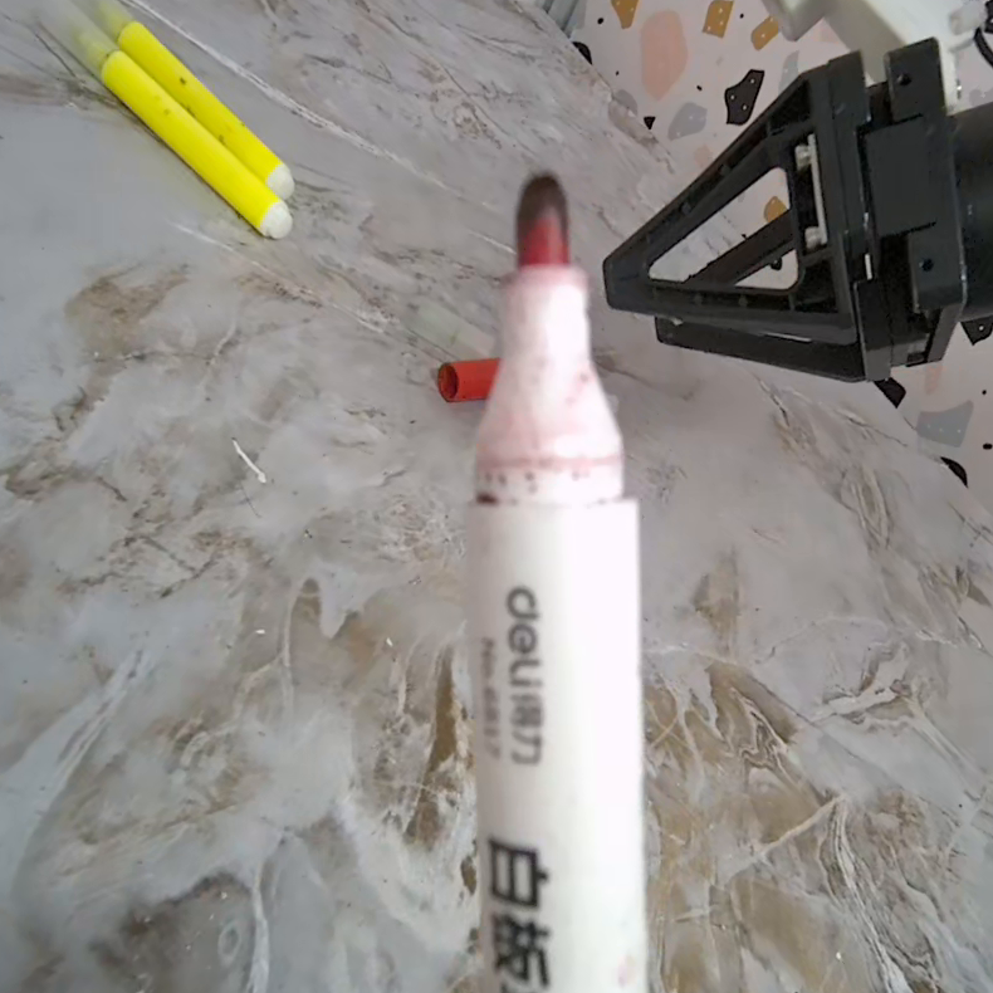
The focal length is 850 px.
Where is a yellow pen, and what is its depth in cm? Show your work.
Location: (165, 117)
Edges: (43, 2), (288, 232)
Apparent size = √((288 − 43)² + (232 − 2)²) = 336 px
Actual size ≈ 14.2 cm
Depth = focal length × actual size ÷ apparent size = 850 × 14.2 ÷ 336 = 35.9 cm
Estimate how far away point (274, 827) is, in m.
0.225
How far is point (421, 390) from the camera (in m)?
0.357
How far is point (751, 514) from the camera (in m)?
0.436
